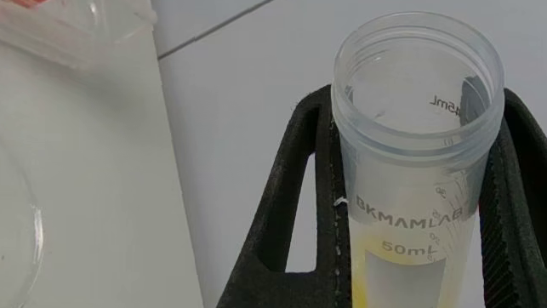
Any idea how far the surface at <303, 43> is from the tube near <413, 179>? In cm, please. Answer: 32.1cm.
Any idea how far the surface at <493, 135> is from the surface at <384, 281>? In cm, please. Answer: 6.2cm.
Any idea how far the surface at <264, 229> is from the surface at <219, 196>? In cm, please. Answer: 33.4cm.
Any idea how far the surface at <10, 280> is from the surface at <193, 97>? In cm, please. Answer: 31.8cm.
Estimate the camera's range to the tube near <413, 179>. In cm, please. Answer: 13.9cm.
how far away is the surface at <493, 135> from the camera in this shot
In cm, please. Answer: 13.6cm.
